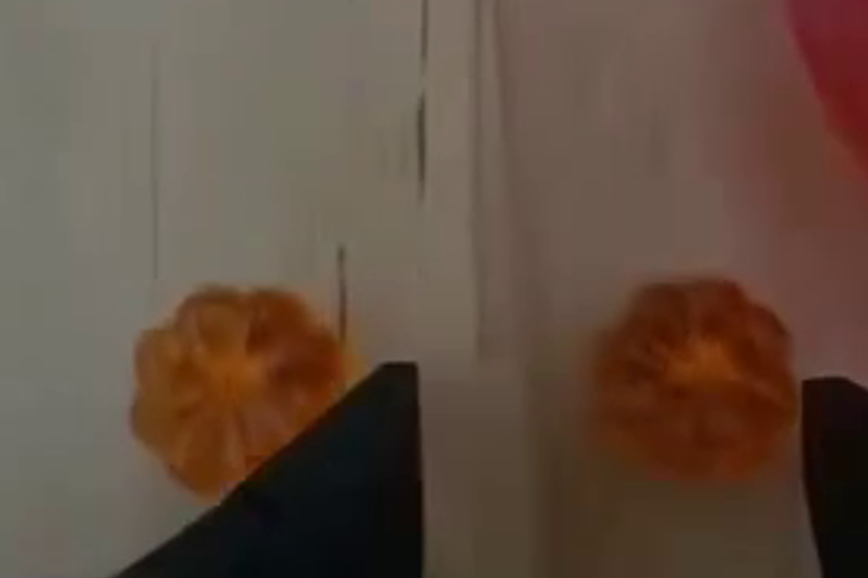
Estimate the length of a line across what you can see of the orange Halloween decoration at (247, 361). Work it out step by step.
Real span ≈ 2.3 cm
Opposite edges: (148, 444), (310, 309)
Span in the image = √((310 − 148)² + (444 − 309)²) = 211 px
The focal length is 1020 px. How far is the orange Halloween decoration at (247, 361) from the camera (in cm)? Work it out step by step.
Distance from the camera = focal length × real span / span in the image = 1020 × 2.3 / 211 = 11.1 cm
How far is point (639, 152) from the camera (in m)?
0.125
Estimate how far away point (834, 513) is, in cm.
9.2
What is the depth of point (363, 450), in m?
0.084
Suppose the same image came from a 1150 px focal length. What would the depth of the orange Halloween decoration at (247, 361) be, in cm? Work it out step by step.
Distance from the camera = focal length × real span / span in the image = 1150 × 2.3 / 211 = 12.5 cm
